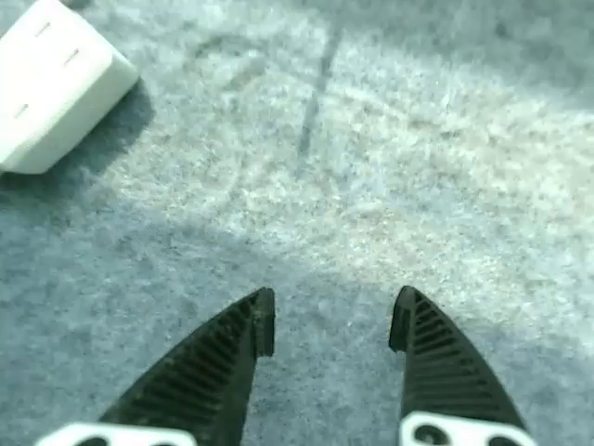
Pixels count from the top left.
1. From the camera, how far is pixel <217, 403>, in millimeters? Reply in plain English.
Seen from the camera, pixel <217, 403> lies at a depth of 82 millimeters.
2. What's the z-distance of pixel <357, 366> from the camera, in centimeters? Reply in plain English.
The range from the camera to pixel <357, 366> is 14.5 centimeters.
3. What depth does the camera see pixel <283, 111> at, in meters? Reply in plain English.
Relative to the camera, pixel <283, 111> sits at a depth of 0.142 meters.
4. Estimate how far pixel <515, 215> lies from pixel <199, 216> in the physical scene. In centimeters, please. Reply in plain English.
The segment joining pixel <199, 216> and pixel <515, 215> has a length of 10.7 centimeters.
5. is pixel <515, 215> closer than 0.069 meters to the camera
no
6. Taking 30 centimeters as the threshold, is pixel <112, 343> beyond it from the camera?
no
